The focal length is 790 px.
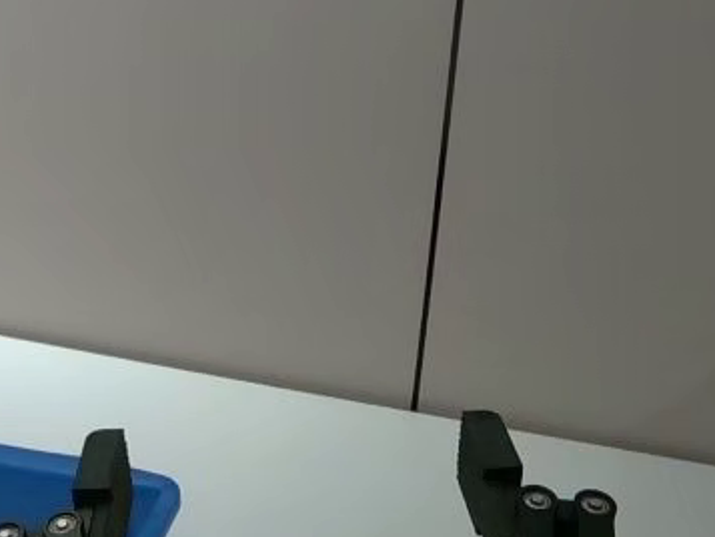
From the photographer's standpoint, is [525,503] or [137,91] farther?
[137,91]

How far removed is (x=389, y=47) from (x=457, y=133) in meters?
0.068

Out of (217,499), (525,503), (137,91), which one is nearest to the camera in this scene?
(525,503)

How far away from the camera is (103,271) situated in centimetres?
58.4

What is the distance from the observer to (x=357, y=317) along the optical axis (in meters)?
0.563

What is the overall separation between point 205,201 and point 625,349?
0.298 m

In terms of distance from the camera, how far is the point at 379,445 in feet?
1.760

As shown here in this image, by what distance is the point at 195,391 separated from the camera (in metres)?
0.575

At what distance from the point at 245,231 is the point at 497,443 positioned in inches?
15.96

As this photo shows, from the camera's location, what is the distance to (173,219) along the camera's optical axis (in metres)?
0.556

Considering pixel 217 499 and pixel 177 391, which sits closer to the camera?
pixel 217 499

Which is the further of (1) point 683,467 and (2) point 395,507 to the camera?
(1) point 683,467

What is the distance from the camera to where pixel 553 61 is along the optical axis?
1.553 ft

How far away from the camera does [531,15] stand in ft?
1.526

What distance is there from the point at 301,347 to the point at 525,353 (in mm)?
157

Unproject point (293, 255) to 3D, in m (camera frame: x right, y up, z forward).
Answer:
(-0.046, 0.009, 0.553)

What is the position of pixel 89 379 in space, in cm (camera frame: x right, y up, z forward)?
(-20.1, -8.3, 57.5)

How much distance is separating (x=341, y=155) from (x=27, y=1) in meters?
0.238

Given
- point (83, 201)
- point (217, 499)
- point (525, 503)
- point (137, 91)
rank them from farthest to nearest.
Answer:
1. point (83, 201)
2. point (137, 91)
3. point (217, 499)
4. point (525, 503)

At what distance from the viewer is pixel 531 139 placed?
49.4 centimetres

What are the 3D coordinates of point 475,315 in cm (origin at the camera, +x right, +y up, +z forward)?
(7.9, -3.2, 54.7)

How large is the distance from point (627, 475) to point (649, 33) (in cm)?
27.6

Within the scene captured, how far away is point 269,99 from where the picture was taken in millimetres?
510
